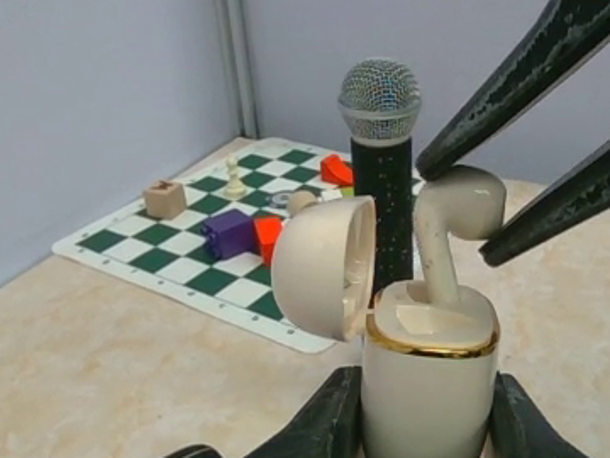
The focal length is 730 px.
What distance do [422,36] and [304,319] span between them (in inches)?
31.57

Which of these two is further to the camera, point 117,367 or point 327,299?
point 117,367

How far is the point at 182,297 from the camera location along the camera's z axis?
0.665 m

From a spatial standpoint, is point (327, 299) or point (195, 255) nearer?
point (327, 299)

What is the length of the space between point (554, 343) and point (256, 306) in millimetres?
254

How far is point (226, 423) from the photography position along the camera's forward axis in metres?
0.520

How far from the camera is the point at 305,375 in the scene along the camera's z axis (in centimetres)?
55.6

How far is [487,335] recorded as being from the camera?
11.3cm

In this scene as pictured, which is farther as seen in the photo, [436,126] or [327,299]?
[436,126]

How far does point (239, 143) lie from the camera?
978mm

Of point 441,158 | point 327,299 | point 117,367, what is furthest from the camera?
point 117,367

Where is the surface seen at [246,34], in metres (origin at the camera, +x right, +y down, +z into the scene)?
(-0.070, -0.247, 0.989)

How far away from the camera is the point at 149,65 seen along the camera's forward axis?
2.886 ft

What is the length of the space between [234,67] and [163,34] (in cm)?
13.1

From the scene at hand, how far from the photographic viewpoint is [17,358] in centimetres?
61.2

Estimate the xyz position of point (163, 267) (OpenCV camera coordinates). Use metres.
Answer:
(-0.130, 0.037, 0.716)

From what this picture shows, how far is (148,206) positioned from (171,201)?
1.01 inches

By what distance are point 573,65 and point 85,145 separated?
74.9cm

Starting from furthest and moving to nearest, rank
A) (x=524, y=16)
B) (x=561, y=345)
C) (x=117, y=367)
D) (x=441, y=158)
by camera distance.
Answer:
(x=524, y=16), (x=117, y=367), (x=561, y=345), (x=441, y=158)

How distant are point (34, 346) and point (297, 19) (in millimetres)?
521

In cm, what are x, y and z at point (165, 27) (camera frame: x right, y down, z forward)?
(-15.5, -22.7, 89.4)

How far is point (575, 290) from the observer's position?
2.028 feet

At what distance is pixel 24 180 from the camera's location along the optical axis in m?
0.755
